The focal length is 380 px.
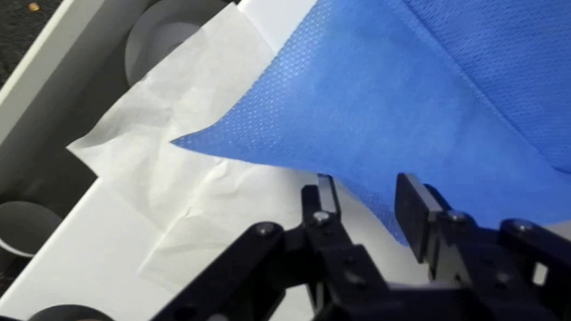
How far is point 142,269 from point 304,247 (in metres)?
0.23

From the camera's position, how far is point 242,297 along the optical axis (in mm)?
98

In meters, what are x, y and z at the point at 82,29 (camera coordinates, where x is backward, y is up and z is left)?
(-0.313, 0.109, 0.169)

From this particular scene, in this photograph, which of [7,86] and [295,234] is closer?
[295,234]

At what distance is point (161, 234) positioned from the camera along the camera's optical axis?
0.30 meters

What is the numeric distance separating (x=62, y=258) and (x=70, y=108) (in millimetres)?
224

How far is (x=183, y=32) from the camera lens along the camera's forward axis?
1.307ft

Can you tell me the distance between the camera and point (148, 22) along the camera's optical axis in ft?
1.38

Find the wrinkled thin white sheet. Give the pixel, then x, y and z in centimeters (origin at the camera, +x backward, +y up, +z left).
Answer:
[209,202], at (-28.1, -3.1, 5.6)

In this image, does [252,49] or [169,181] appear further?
[169,181]

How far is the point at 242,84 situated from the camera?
0.26 m

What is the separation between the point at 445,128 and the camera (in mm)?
240

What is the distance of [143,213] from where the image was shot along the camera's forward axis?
0.948ft

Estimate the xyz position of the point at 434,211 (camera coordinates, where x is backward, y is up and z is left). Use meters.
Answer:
(-0.128, -0.017, -0.051)

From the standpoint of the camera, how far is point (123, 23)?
1.288 feet

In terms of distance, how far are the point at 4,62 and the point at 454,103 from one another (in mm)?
1274

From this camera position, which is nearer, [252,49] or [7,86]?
[252,49]

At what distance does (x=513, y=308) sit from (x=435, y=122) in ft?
0.58
